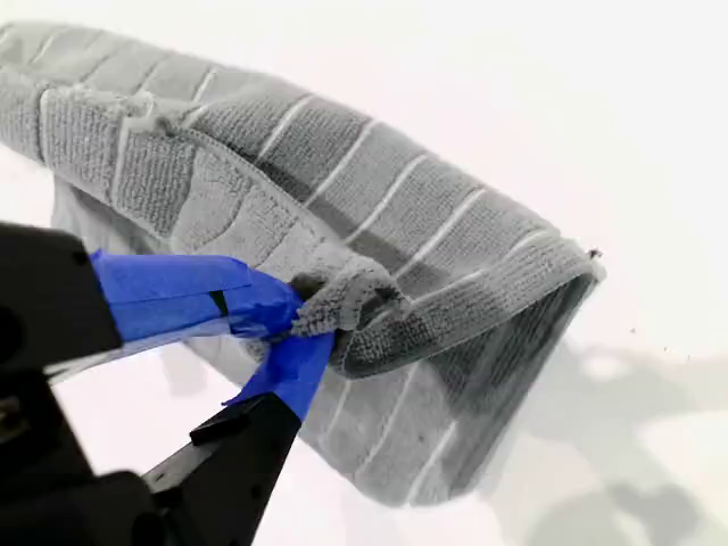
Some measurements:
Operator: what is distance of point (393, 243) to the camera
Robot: It's about 0.174 m away.
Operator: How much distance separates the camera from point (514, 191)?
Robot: I'd estimate 0.182 m.
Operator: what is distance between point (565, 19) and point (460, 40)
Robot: Just about 0.035 m.
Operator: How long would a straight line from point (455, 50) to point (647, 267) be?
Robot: It comes to 0.098 m.
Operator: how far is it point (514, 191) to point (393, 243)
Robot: Around 0.048 m, point to point.
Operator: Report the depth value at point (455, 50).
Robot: Maybe 0.181 m.
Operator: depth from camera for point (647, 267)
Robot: Its depth is about 0.166 m.
